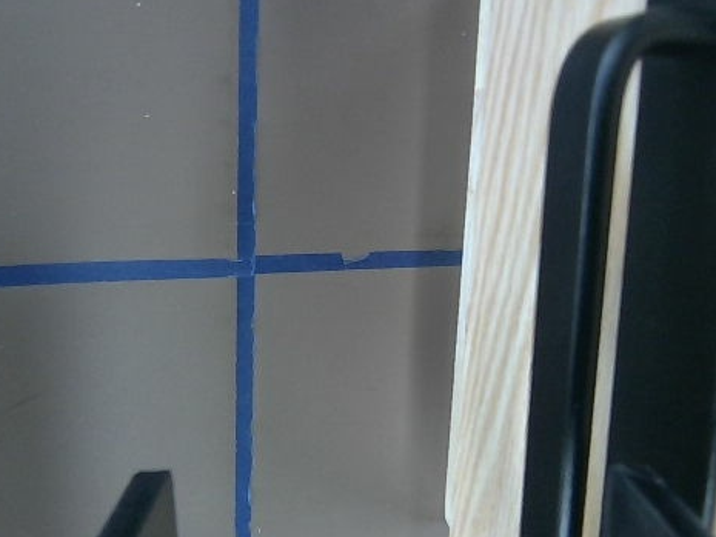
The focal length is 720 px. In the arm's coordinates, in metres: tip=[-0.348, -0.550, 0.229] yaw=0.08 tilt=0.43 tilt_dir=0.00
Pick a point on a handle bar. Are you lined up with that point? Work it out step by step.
Handle bar: at (564, 333)
Where the gripper would land: (182, 297)
Offset right in the picture ≈ 0.018 m
Offset up in the picture ≈ 0.041 m (measured in the arm's xy plane; from this camera angle, the point appears below the landing spot)
Picture right, in the arm's axes = (cos(yaw), sin(yaw)) = (cos(0.08), sin(0.08)) = (0.997, 0.080)
Picture up, in the arm's axes = (-sin(yaw), cos(yaw)) = (-0.080, 0.997)
Move = offset right × picture right + offset up × picture up = 0.018 × (0.997, 0.080) + 0.041 × (-0.080, 0.997) = (0.015, 0.042) m
Target = tip + move = (-0.348, -0.550) + (0.015, 0.042) = (-0.333, -0.508) m
Length of the move = √(0.015² + 0.042²) = 0.045 m
Lined up (within 0.02 m)? 0.045 ≥ 0.02, so no
